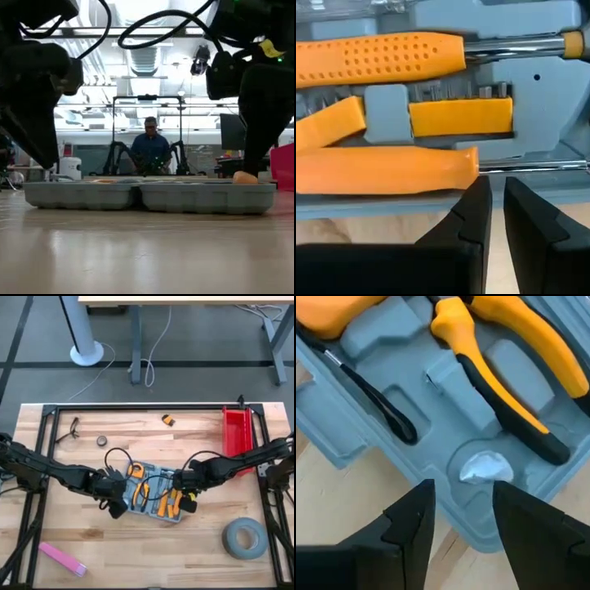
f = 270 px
What planar nudge makes the fingers point straight at the screwdriver at [382, 168]?
(a) left 5.5 cm, then up 0.3 cm
(b) right 5.5 cm, then up 0.3 cm
(a) left 5.5 cm, then up 0.3 cm
Does the hammer at [440, 52] lie on the left-hand or right-hand side of the gripper?
(a) right
(b) left
(b) left
Would moving the gripper 3.1 cm in its pointing direction leave it still before the screwdriver at [382, 168]?
(a) Yes
(b) No
(b) No
Along the approach axis, how far is the hammer at [440, 52] ahead of the jaws?
(a) 12.6 cm
(b) 3.3 cm
(c) 6.5 cm
(d) 1.7 cm
(b) 3.3 cm
Looking through the gripper camera, what's the vertical distance between the gripper's aim line and the hammer at [440, 52]?
(a) up 5.3 cm
(b) down 5.3 cm
(a) up 5.3 cm
